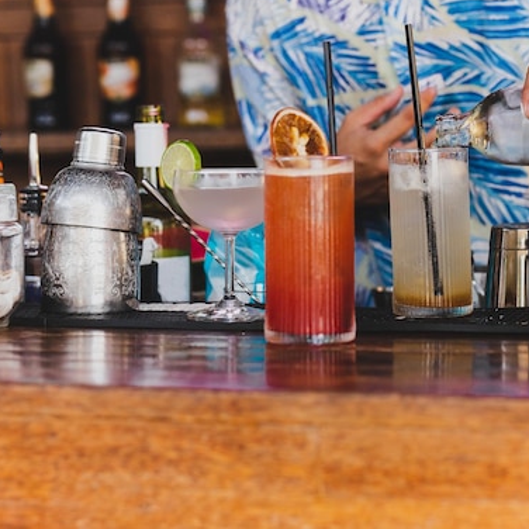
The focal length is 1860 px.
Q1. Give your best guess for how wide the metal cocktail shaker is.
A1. Approximately 0.08 m.

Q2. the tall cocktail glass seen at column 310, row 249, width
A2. Approximately 0.07 m.

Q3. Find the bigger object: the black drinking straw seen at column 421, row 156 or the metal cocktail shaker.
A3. The black drinking straw.

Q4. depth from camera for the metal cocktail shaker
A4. Approximately 1.60 m.

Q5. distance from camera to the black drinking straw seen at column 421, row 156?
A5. Approximately 1.54 m.

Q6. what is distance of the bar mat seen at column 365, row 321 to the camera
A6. Approximately 1.53 m.

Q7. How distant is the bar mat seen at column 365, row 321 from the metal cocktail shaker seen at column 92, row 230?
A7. Approximately 0.25 m.

